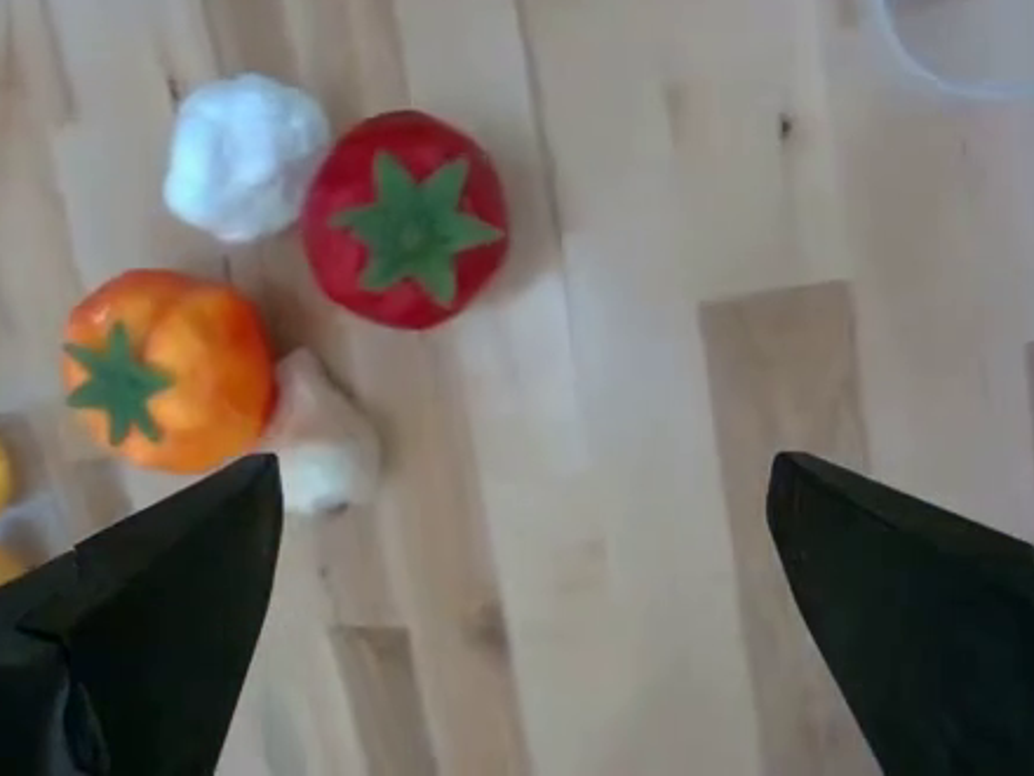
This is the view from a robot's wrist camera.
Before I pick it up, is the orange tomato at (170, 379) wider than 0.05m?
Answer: Yes.
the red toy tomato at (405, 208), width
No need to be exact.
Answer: About 0.06m.
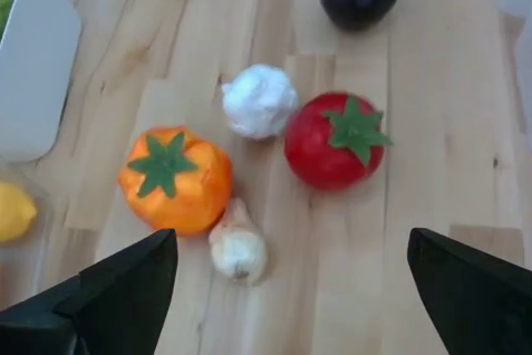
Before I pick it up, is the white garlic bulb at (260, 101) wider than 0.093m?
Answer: No.
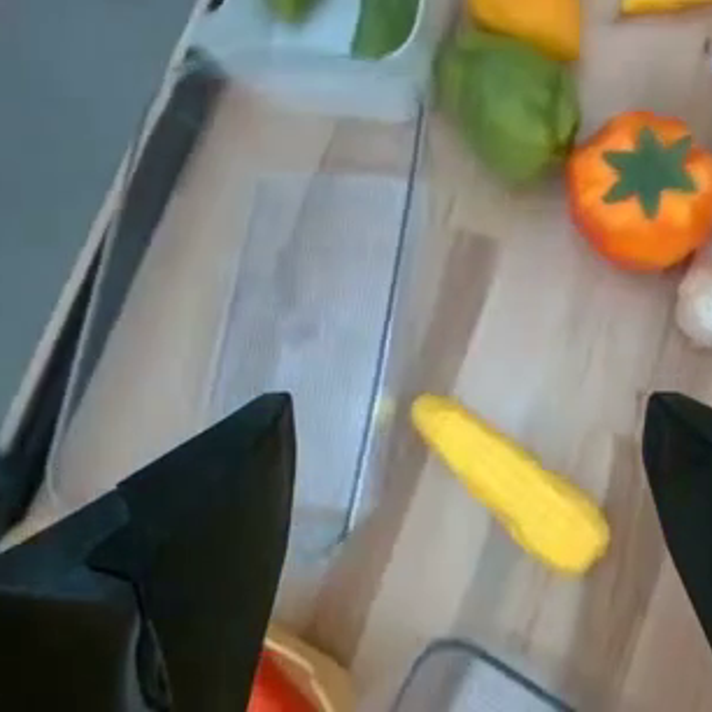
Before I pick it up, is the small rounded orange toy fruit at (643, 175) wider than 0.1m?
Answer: No.
